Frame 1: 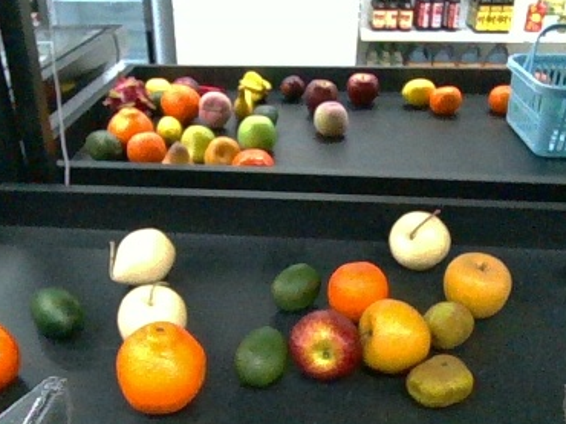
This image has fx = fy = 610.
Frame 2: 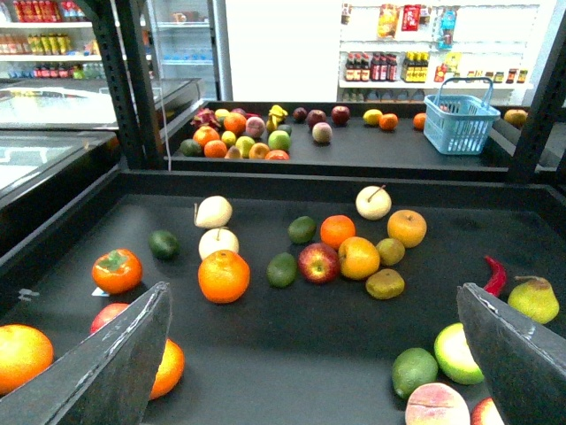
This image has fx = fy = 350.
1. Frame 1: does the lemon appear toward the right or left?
Right.
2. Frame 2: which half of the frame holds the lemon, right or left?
Right.
